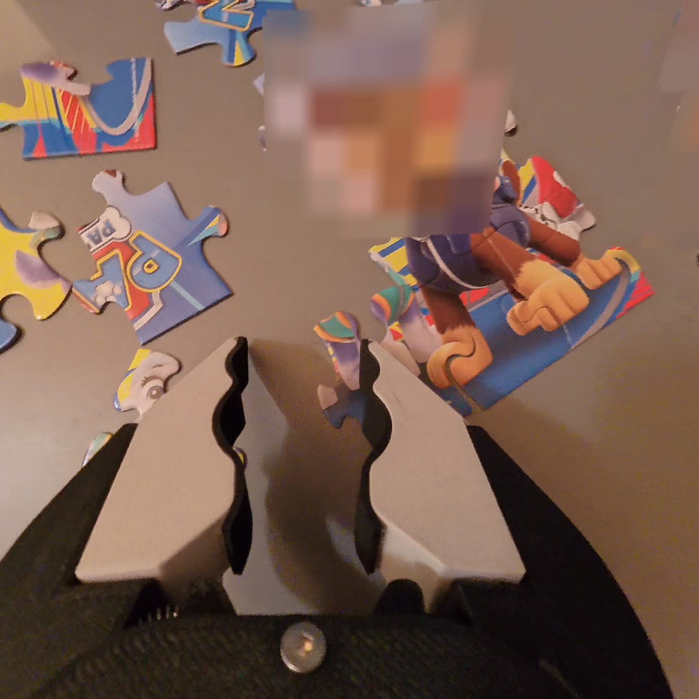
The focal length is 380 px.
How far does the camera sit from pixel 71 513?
64mm

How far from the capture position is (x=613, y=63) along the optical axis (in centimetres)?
20.3

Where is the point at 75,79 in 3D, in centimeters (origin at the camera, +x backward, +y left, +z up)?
(-17.0, 12.2, 11.8)

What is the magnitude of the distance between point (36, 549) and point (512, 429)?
0.514 feet

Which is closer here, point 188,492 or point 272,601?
point 188,492

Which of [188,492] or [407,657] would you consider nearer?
[407,657]

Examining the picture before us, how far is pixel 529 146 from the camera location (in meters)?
0.19

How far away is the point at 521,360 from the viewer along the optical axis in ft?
0.55

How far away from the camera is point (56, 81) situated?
0.17m

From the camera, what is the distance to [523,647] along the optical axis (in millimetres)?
52

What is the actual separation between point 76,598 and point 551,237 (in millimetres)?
200

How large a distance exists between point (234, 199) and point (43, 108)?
0.09m

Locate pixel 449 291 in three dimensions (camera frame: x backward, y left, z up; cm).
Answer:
(-16.9, -4.1, 2.3)

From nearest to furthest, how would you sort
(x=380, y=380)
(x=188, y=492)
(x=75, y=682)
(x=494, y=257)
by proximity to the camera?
(x=75, y=682)
(x=188, y=492)
(x=380, y=380)
(x=494, y=257)

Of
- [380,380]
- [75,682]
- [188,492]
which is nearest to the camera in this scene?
[75,682]

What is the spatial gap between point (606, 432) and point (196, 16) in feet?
0.83

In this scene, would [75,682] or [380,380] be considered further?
[380,380]

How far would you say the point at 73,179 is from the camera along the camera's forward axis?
16.0cm

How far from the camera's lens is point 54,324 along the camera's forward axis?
146mm

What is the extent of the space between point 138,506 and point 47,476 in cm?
10.2

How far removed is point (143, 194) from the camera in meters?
0.16

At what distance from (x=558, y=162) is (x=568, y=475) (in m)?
0.14

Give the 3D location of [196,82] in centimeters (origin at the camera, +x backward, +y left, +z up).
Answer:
(-17.8, 7.0, 11.7)
